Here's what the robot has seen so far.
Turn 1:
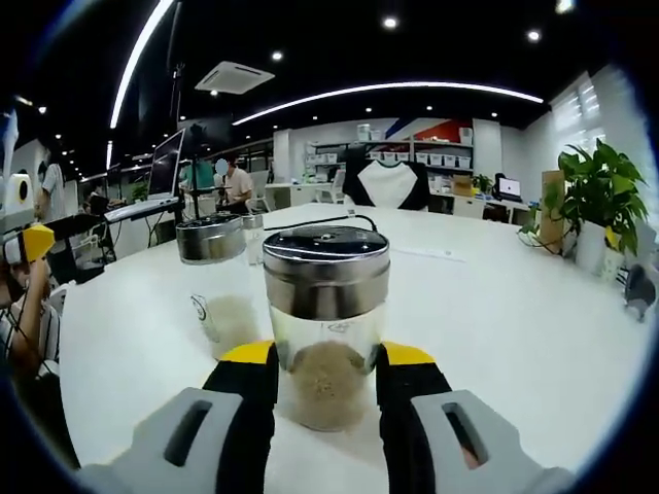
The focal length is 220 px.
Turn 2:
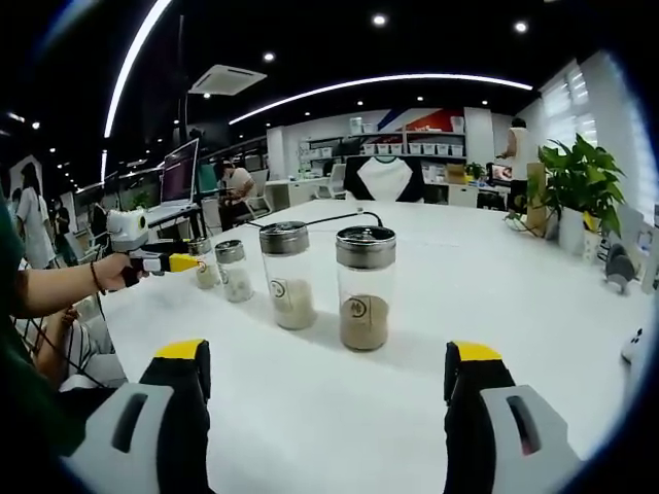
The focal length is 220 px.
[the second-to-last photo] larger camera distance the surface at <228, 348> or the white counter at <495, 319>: the white counter at <495, 319>
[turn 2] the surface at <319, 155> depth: 222.7 in
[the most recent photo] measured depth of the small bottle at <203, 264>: 12.9 in
